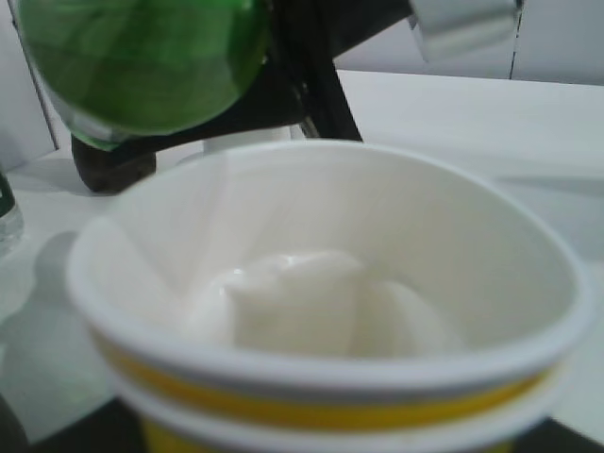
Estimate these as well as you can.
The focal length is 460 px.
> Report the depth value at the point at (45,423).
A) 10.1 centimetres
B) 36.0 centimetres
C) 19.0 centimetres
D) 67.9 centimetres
C
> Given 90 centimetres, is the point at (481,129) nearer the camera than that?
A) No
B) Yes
B
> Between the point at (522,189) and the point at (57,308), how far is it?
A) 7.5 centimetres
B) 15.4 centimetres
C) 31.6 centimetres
C
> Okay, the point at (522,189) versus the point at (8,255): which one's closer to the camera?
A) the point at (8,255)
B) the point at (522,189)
A
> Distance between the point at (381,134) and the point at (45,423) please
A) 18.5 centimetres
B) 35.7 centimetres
B
